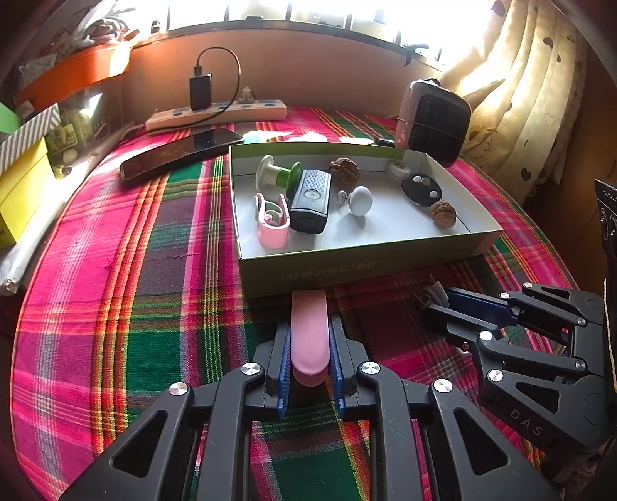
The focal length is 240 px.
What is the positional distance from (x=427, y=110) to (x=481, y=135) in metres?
0.420

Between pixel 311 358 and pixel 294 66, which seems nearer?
pixel 311 358

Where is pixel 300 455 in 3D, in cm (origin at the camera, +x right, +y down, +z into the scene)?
(-0.4, 9.3, 8.7)

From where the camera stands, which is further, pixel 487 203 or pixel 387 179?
pixel 487 203

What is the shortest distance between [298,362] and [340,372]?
2.4 cm

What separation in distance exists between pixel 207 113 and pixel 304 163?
0.784ft

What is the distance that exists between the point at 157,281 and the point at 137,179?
0.477 ft

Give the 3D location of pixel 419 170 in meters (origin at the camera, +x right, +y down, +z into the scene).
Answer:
(0.149, -0.122, 0.278)

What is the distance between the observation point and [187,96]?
398 mm

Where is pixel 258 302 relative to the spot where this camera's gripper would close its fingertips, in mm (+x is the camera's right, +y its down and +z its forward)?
(-29, -10, 8)

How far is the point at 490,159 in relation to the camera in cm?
56.3

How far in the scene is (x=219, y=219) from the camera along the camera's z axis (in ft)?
0.593

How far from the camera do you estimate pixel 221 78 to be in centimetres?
38.9

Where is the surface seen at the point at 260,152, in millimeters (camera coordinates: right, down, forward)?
(-46, -107, 210)

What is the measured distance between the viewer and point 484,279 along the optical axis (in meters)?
0.179

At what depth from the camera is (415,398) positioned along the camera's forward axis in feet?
0.214

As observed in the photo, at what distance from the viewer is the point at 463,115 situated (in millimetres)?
251

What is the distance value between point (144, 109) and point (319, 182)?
535 millimetres

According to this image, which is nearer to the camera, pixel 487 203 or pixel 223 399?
pixel 223 399

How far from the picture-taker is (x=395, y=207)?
0.222 meters

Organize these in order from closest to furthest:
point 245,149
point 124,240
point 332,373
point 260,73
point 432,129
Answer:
point 332,373, point 124,240, point 245,149, point 432,129, point 260,73

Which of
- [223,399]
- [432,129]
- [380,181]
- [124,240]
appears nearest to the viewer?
[223,399]

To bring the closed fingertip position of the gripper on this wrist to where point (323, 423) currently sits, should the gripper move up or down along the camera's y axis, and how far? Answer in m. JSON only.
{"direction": "down", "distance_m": 0.046}

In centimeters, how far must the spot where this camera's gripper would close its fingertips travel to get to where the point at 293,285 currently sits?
2.4

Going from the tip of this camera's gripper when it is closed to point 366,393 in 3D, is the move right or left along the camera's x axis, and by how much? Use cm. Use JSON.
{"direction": "right", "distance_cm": 2.0}

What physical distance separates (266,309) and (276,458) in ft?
0.280

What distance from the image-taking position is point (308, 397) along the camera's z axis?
0.107 m
